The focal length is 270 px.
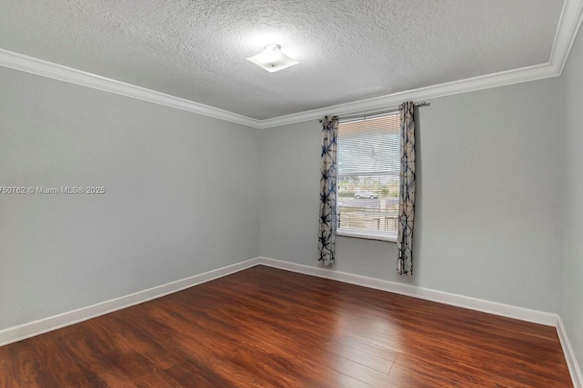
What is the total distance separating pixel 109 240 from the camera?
3.08 m

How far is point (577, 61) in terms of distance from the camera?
6.61 ft

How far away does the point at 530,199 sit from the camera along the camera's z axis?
2866 millimetres

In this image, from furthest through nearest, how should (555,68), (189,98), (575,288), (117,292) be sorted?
(189,98), (117,292), (555,68), (575,288)

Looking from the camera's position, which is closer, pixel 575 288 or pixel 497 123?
pixel 575 288

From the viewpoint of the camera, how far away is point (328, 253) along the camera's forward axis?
163 inches

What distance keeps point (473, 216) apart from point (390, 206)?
0.95 meters

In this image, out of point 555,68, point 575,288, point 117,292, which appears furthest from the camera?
point 117,292

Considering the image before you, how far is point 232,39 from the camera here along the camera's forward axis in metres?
2.23

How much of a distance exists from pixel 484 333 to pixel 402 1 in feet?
9.63

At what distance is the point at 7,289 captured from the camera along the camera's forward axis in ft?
8.00

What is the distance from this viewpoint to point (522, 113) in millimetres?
2885

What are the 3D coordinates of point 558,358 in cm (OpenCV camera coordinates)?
(216, 133, 225)

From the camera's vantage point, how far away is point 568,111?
2.39 metres

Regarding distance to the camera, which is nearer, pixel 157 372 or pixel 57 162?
pixel 157 372

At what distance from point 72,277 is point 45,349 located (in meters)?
0.68

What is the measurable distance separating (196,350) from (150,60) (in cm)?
267

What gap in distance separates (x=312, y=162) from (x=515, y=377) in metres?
3.29

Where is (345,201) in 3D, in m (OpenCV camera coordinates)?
(0.81, 0.11, 4.17)

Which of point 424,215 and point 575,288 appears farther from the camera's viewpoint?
point 424,215

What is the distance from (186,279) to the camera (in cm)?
386

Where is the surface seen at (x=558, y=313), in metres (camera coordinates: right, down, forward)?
(2.61, 1.17, 2.72)

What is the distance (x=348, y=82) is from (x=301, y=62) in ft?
2.44
